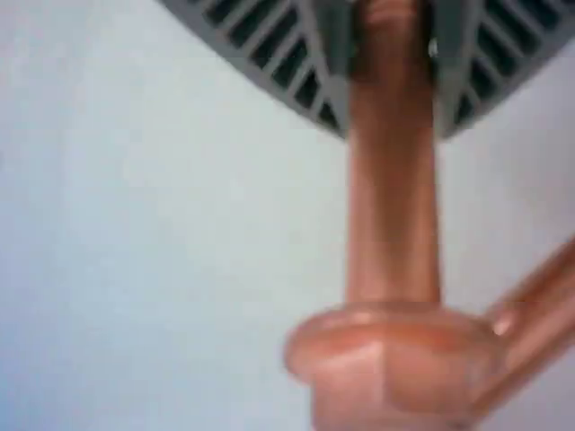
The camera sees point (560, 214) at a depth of 14.1 cm.
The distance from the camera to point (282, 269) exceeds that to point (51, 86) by 2.4 cm.
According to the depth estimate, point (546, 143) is 13.3 cm from the camera.
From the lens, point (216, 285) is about 13.2 cm away.
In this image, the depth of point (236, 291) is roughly 13.3 cm.
